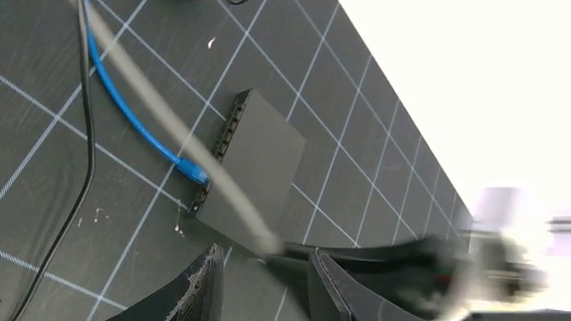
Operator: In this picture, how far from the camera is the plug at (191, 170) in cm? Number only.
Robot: 37.8
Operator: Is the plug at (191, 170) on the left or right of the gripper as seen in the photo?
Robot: left
